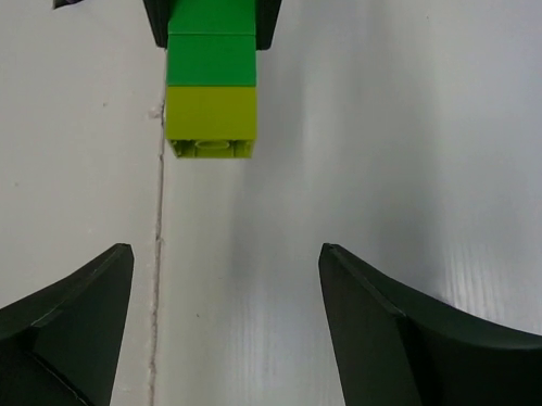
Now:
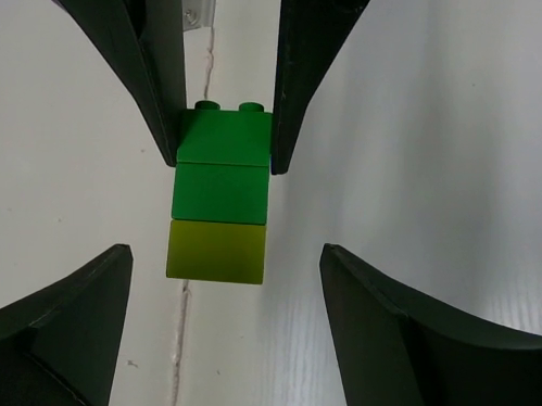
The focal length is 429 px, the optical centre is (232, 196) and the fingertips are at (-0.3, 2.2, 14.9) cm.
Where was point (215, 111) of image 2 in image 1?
out of view
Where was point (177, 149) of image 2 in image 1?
[168, 22]
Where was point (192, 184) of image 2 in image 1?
[185, 53]
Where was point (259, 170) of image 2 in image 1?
[246, 39]
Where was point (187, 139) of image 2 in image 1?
[176, 13]
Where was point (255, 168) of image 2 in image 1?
[242, 37]
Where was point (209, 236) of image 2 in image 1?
[204, 99]
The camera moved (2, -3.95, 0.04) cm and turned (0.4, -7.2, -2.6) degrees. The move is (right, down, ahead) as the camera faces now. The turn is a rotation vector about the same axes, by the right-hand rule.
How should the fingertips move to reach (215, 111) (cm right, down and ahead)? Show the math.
Same point in image 1: out of view, so can't triangulate
Depth: about 14.8 cm
Right of the camera = (x - centre x) * depth / focal length = (215 - 232) * 14.8 / 429 = -0.6 cm
Down from the camera = (y - centre y) * depth / focal length = (111 - 196) * 14.8 / 429 = -2.9 cm
From the fingertips = (right, down, depth) - fingertips = (-0.6, -2.9, 14.8) - (-0.3, 2.2, 14.9) = (-0.3, -5.1, -0.1) cm
Between the fingers? no
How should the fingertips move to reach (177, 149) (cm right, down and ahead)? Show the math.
Same point in image 1: (168, 22)
Lens distortion: small
Corrected for the turn = (168, 22) rotated by (-0.4, 7.2, 2.6) degrees = (230, 26)
Shift in y = 26 - 149 = -123 px
Pixels from centre = 26 - 196 = -170 px
Depth = (focal length * move down - pixels from centre * move ahead) / shift = (429 * (-3.95) - (-170) * 0.04) / (-123) = (-1694.55 - (-6.8)) / (-123) = -1687.75 / (-123) = 13.7 cm
Right of the camera = (x - centre x) * depth / focal length = (177 - 232) * 13.7 / 429 = -1.8 cm
Down from the camera = (y - centre y) * depth / focal length = (149 - 196) * 13.7 / 429 = -1.5 cm
From the fingertips = (right, down, depth) - fingertips = (-1.8, -1.5, 13.7) - (-0.3, 2.2, 14.9) = (-1.5, -3.7, -1.2) cm
Between the fingers? no
